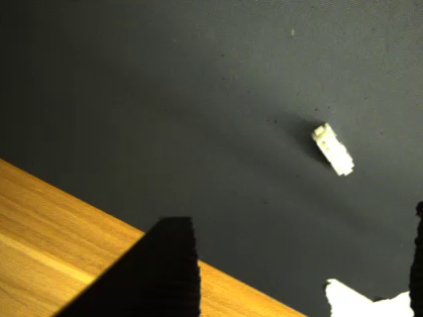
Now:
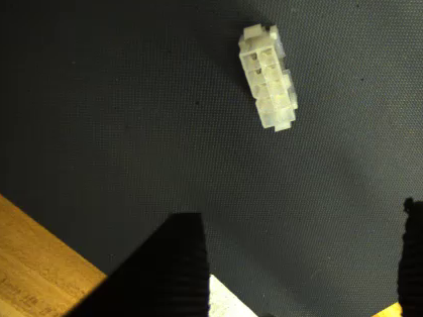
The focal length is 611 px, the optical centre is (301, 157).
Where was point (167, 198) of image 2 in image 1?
[298, 237]
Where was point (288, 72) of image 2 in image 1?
[341, 143]
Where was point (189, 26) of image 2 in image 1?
[282, 138]
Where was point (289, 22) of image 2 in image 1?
[333, 118]
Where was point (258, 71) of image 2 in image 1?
[327, 148]
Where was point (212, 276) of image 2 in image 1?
[334, 280]
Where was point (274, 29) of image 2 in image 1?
[327, 125]
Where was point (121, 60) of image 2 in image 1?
[253, 167]
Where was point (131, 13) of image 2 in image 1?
[251, 141]
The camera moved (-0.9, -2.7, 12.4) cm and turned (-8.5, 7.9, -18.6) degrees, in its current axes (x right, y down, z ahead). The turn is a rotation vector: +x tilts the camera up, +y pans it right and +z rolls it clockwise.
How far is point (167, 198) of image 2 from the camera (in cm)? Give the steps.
In image 1: (298, 237)
Lens distortion: small
Corrected for the turn = (298, 237) rotated by (8.5, -7.9, 18.6) degrees = (204, 129)
Shift in y = 129 - 198 = -69 px
Pixels from centre = 129 - 157 = -28 px
Depth = (focal length · move down - pixels from centre · move ahead) / shift = (611 · (-2.7) - (-28) · 12.4) / (-69) = (-1649.7 - (-347.2)) / (-69) = -1302.5 / (-69) = 18.9 cm
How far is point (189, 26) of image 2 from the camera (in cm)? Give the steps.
In image 1: (282, 138)
Lens distortion: small
Corrected for the turn = (282, 138) rotated by (8.5, -7.9, 18.6) degrees = (219, 28)
Shift in x = 219 - 189 = 30 px
Pixels from centre = 219 - 301 = -82 px
Depth = (focal length · move right - pixels from centre · move ahead) / shift = (611 · (-0.9) - (-82) · 12.4) / 30 = (-549.9 - (-1016.8)) / 30 = 466.9 / 30 = 15.6 cm
